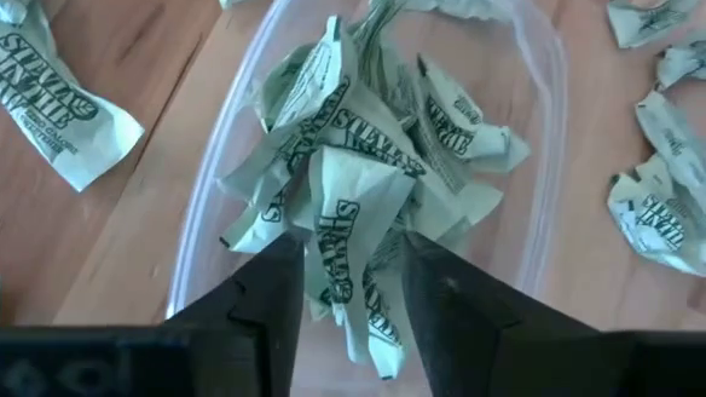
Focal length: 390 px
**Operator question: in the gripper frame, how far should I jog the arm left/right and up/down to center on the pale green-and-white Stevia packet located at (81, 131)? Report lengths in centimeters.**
In gripper coordinates, pointing the fingers straight at the pale green-and-white Stevia packet located at (81, 131) calls for a shift of 8.4 centimeters to the left and 2.9 centimeters up.

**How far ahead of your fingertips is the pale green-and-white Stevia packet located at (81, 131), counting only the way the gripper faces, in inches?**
Approx. 0.8 inches.

